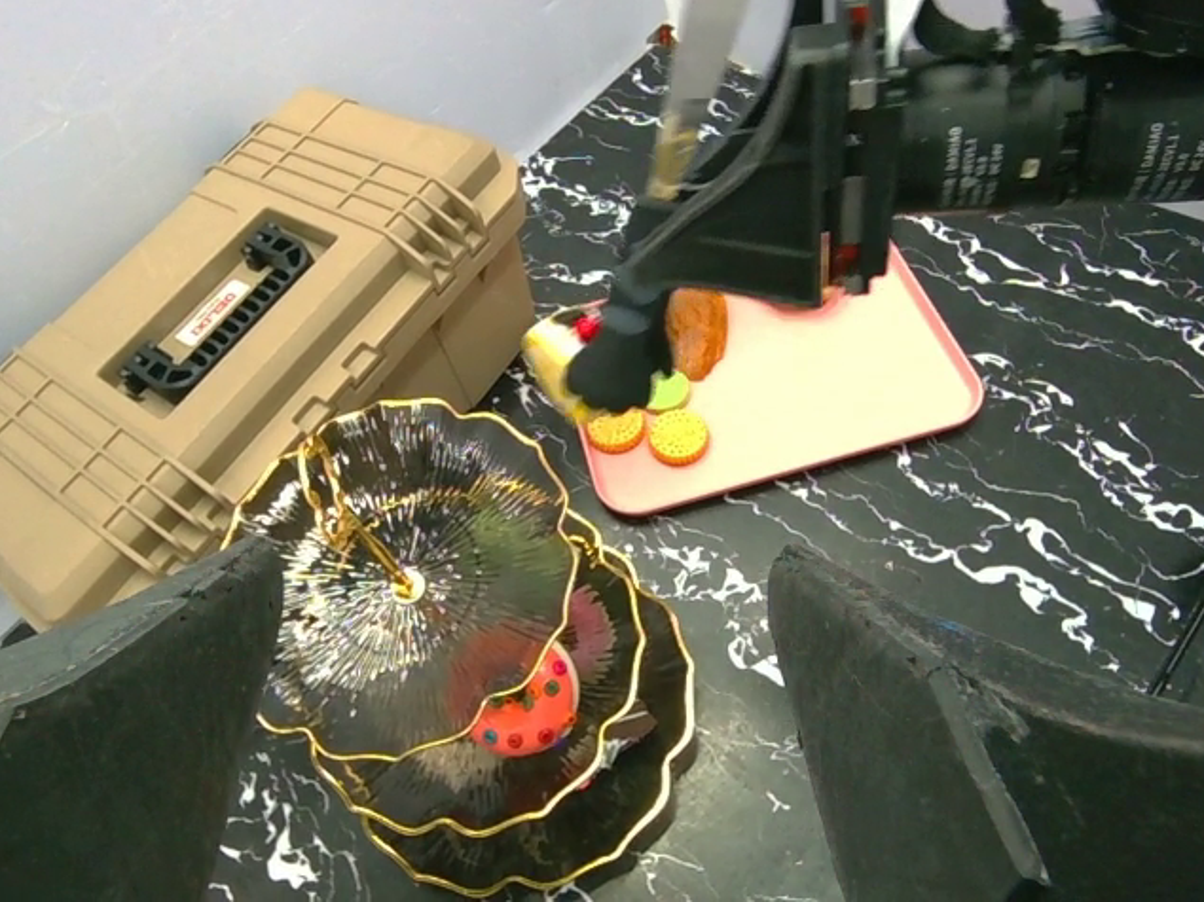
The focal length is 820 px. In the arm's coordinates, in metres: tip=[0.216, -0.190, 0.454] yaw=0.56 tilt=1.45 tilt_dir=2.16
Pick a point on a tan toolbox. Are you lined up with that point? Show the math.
Tan toolbox: at (317, 294)
Going straight down, the gripper lands at: (664, 851)
Error right in the image ≈ -0.186 m
Error up in the image ≈ 0.309 m
Image right, in the arm's axes = (cos(yaw), sin(yaw)) = (cos(0.56), sin(0.56)) = (0.847, 0.531)
Image up, in the arm's axes = (-sin(yaw), cos(yaw)) = (-0.531, 0.847)
Move = error right × image right + error up × image up = -0.186 × (0.847, 0.531) + 0.309 × (-0.531, 0.847) = (-0.322, 0.163) m
Goal = tip + move = (0.216, -0.190) + (-0.322, 0.163) = (-0.106, -0.027) m
Length of the move = √((-0.322)² + 0.163²) = 0.361 m
Lined up (within 0.02 m)? 0.361 ≥ 0.02, so no
